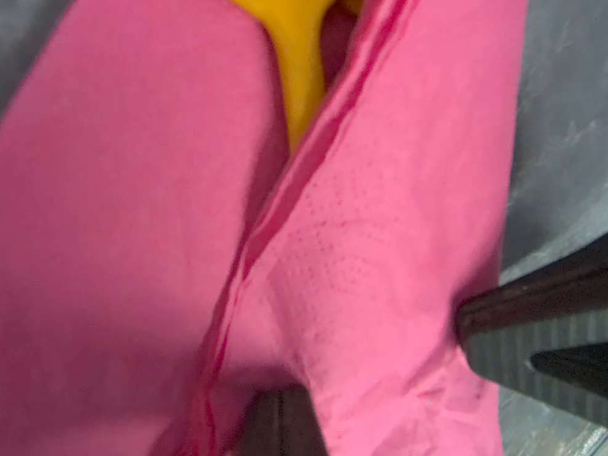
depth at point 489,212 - 10.8 centimeters
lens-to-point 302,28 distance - 6.5 centimeters
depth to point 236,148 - 7.1 centimeters
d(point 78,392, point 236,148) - 4.7 centimeters
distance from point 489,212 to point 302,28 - 6.9 centimeters
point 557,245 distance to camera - 16.0 centimeters
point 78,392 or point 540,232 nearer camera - point 78,392
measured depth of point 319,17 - 6.5 centimeters
